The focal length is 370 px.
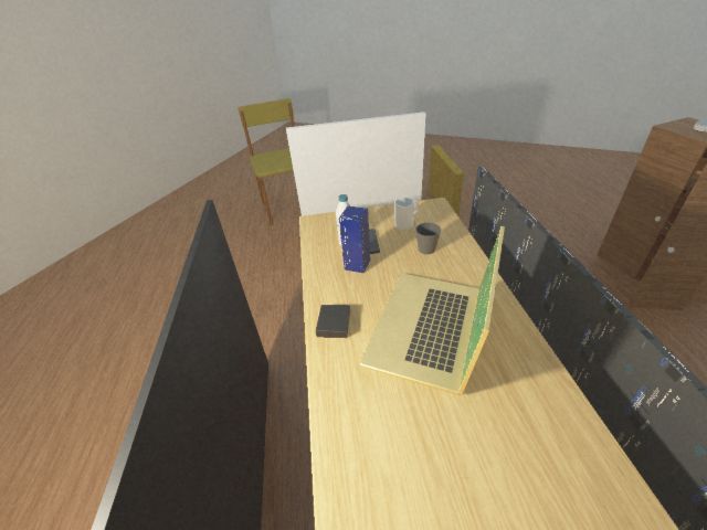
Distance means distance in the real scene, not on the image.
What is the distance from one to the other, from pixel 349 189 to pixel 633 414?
53.38 inches

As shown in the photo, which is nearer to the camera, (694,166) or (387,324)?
(387,324)

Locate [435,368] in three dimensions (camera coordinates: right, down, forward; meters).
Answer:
(0.190, 0.239, 0.857)

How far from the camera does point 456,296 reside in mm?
1033

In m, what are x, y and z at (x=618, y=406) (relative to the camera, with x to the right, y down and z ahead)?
(0.626, 0.336, 0.876)

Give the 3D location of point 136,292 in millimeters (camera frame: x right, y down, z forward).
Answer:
(-1482, 185, 2529)

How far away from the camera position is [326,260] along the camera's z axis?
1223 millimetres

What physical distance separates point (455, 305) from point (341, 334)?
32.0 centimetres

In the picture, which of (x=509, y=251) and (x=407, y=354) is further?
(x=509, y=251)

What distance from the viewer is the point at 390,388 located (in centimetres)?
83.8

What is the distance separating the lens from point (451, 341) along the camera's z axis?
0.913 m

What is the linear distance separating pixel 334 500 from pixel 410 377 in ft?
0.965

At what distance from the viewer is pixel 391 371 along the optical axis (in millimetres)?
858

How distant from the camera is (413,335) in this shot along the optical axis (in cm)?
93.6

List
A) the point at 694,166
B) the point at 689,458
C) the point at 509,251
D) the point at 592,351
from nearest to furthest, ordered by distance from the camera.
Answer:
the point at 689,458 → the point at 592,351 → the point at 509,251 → the point at 694,166

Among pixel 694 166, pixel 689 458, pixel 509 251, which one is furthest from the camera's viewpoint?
pixel 694 166

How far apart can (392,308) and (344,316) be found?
0.449 feet

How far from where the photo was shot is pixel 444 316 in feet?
3.214

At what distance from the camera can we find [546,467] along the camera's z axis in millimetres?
688

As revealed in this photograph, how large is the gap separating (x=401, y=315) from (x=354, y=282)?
0.667 feet

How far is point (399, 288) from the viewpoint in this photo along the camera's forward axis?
3.525ft

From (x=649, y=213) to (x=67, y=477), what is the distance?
3.192 m
